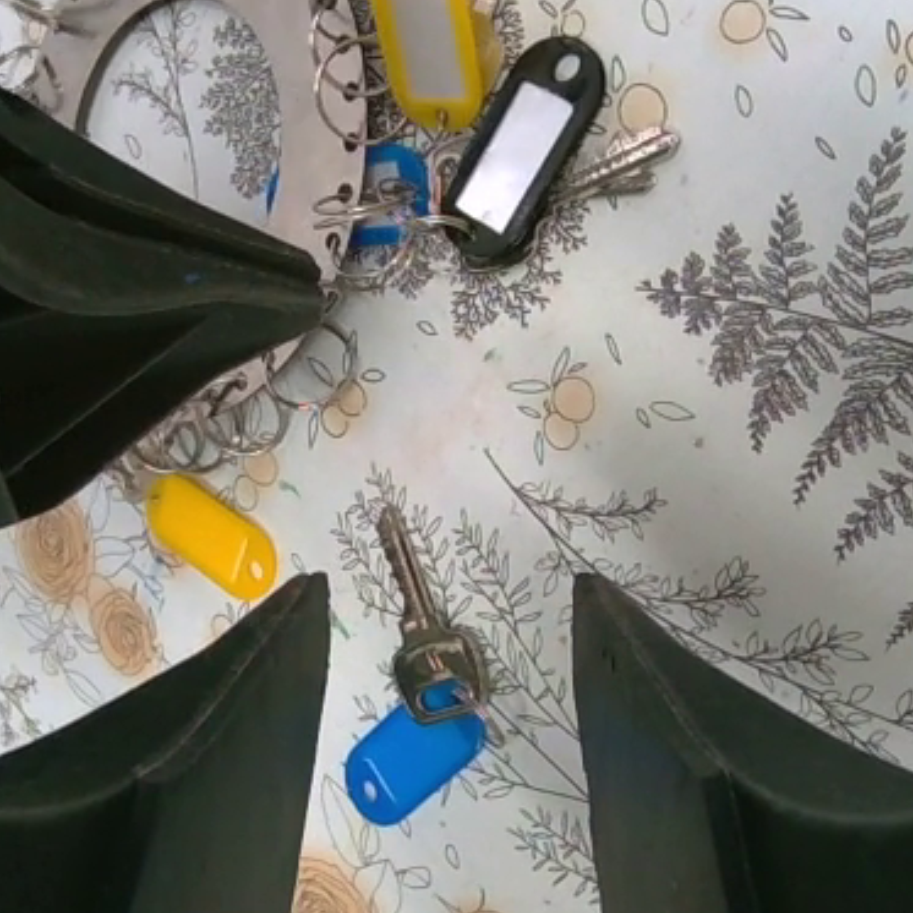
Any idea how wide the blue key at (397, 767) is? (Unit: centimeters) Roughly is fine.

2 centimetres

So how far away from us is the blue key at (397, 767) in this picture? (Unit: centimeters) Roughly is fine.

24 centimetres

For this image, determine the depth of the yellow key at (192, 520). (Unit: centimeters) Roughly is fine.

27 centimetres

